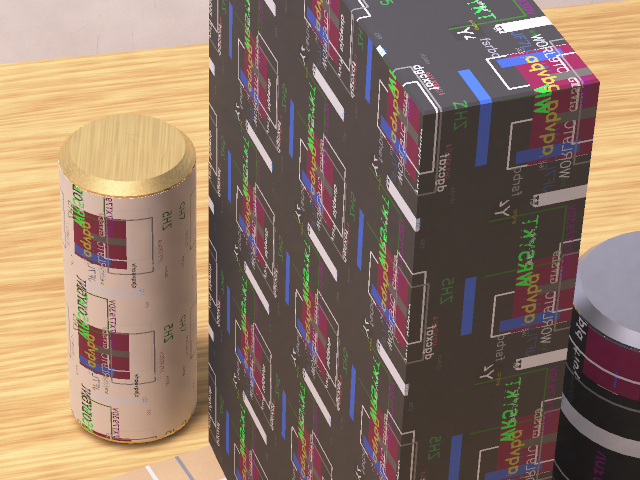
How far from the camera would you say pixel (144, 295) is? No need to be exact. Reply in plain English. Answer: Maybe 919 mm.
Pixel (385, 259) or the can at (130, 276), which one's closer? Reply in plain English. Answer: Pixel (385, 259) is nearer.
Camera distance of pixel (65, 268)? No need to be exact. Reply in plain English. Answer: 932 mm.
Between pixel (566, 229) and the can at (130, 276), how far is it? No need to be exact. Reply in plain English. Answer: Estimated: 259 mm.
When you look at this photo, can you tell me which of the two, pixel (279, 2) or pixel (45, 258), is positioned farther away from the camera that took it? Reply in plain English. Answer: My answer is pixel (45, 258).
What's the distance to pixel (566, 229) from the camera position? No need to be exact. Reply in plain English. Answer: It's about 699 mm away.
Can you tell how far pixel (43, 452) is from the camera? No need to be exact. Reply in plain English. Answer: Roughly 966 mm from the viewpoint.
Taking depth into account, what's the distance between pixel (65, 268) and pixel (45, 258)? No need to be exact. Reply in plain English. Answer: Just about 138 mm.
